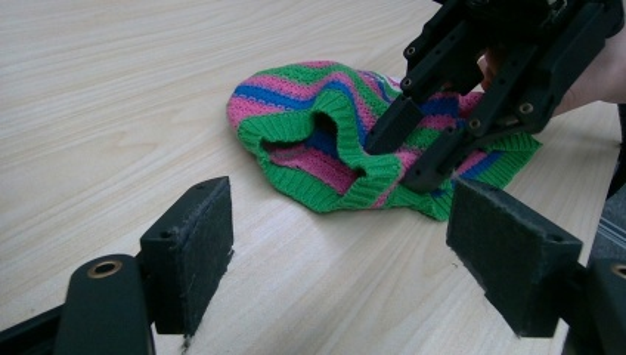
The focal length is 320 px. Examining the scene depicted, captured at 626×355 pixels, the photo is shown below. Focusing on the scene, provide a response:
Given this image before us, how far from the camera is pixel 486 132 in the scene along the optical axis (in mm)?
161

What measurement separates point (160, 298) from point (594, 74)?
0.841 ft

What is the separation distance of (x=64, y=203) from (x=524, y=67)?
24.2 cm

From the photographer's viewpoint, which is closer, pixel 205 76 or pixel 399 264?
pixel 399 264

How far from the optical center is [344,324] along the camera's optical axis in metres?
0.148

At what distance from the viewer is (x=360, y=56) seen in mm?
318

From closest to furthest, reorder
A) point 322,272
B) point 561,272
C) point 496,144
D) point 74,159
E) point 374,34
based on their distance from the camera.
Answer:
1. point 561,272
2. point 322,272
3. point 74,159
4. point 496,144
5. point 374,34

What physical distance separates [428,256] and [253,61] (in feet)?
0.704

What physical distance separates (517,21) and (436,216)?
111 millimetres

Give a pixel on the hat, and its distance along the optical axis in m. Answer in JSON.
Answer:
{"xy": [310, 117], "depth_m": 0.203}

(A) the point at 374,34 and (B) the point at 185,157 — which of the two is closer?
(B) the point at 185,157

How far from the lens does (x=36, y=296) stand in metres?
0.136

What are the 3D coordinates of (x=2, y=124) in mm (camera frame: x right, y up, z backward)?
(-189, 32, -194)

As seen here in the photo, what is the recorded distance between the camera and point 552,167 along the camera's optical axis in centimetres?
24.8

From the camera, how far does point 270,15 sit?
1.145 ft

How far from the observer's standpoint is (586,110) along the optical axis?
31.6cm

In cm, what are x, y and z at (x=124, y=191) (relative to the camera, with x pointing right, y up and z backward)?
(-10.4, -0.8, -17.6)

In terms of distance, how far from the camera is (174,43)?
28.3 centimetres
